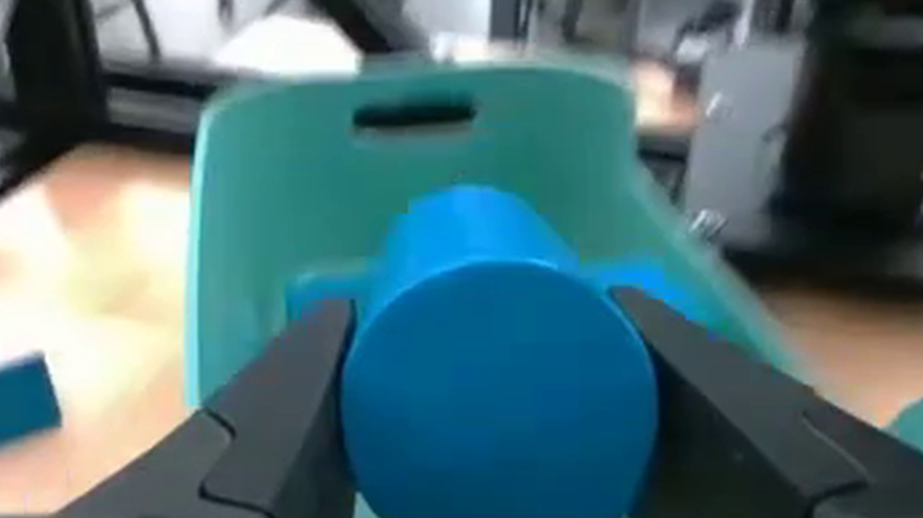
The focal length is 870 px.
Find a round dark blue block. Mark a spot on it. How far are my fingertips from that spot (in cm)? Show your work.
Where the fingertips would meet: at (488, 321), depth ≈ 10.9 cm
Round dark blue block: at (500, 391), depth ≈ 8.0 cm
Ahead = object depth − fingertip depth = 8.0 − 10.9 = -2.9 cm
Right of the fingertips ≈ -0.2 cm
Down from the fingertips ≈ 0.2 cm
Straight-line distance = √(ahead² + right² + down²) = √((-2.9)² + (-0.2)² + 0.2²) = 2.9 cm
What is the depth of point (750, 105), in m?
0.395
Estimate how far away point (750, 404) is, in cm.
7.2
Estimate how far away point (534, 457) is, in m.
0.080
